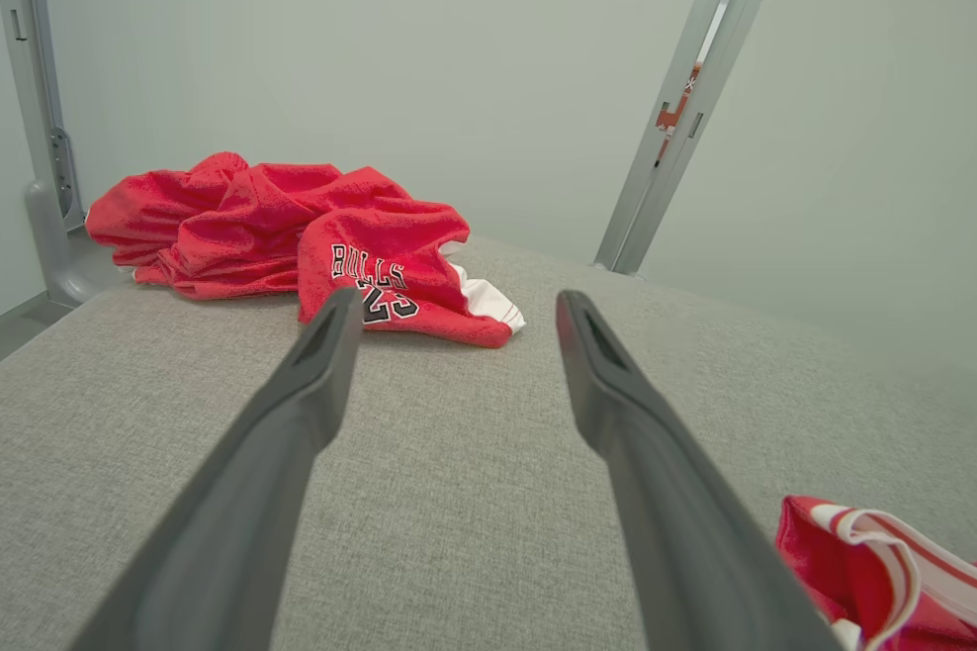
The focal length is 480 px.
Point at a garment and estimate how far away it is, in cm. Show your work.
Position in the image: (230, 229)
Edges: (89, 209), (446, 259)
Span in the image = √((446 - 89)² + (259 - 209)²) = 360 px
Physical span ≈ 25.2 cm
Distance = focal length × physical span / span in the image = 480 × 25.2 / 360 = 33.6 cm
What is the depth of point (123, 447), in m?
0.23
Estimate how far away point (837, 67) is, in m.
0.61
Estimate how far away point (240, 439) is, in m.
0.07
